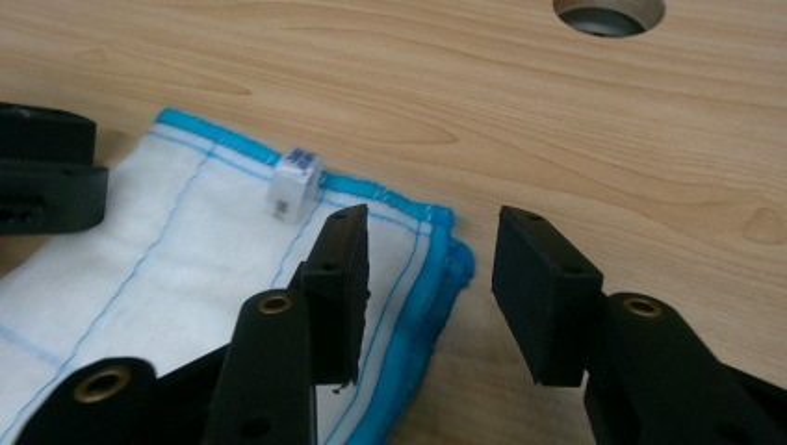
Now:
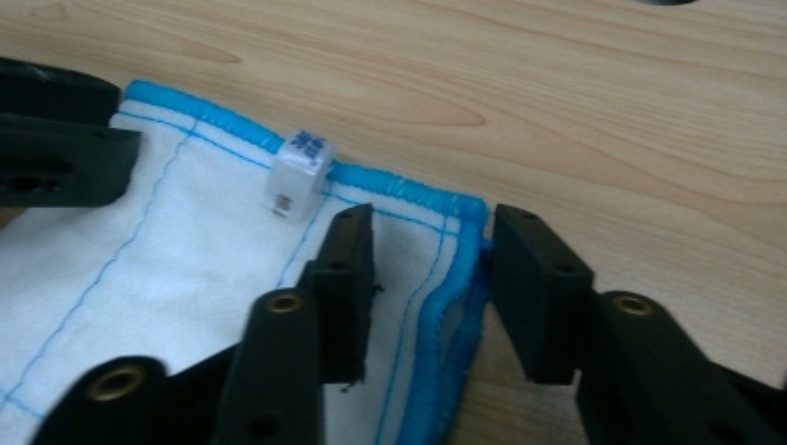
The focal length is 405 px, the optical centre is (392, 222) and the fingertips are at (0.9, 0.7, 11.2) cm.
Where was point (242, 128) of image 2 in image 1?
[251, 149]
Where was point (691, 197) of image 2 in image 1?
[628, 199]
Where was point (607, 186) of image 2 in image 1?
[558, 191]
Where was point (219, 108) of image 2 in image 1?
[233, 133]
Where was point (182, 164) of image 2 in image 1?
[202, 179]
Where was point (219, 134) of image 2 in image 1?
[233, 154]
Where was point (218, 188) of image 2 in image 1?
[229, 197]
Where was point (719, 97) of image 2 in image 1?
[657, 115]
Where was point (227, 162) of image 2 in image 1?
[238, 176]
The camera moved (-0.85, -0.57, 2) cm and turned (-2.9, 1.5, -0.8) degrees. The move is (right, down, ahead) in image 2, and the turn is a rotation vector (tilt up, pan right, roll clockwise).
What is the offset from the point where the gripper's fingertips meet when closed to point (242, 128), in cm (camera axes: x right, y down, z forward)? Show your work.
Match in image 1: (251, 149)
Lens distortion: small
With the camera's turn undone = (251, 149) rotated by (2.9, -1.5, 0.8) degrees = (239, 125)
Shift in x = 239 - 242 = -3 px, too small to triangulate
Depth by eye: about 10.7 cm
Right of the camera = (x - centre x) * depth / focal length = (242 - 392) * 10.7 / 405 = -4.0 cm
Down from the camera = (y - centre y) * depth / focal length = (128 - 222) * 10.7 / 405 = -2.5 cm
From the fingertips = (right, down, depth) - fingertips = (-4.0, -2.5, 10.7) - (0.9, 0.7, 11.2) = (-4.9, -3.2, -0.5) cm
Would the fingertips close on that exact spot? no
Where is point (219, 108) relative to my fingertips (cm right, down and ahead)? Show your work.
Match in image 1: (233, 133)
Lens distortion: small
With the camera's turn undone = (233, 133) rotated by (2.9, -1.5, 0.8) degrees = (220, 108)
Shift in x = 220 - 219 = 1 px, too small to triangulate
Depth by eye: about 11.0 cm
Right of the camera = (x - centre x) * depth / focal length = (219 - 392) * 11.0 / 405 = -4.7 cm
Down from the camera = (y - centre y) * depth / focal length = (108 - 222) * 11.0 / 405 = -3.1 cm
From the fingertips = (right, down, depth) - fingertips = (-4.7, -3.1, 11.0) - (0.9, 0.7, 11.2) = (-5.6, -3.8, -0.2) cm
Would the fingertips close on that exact spot? no
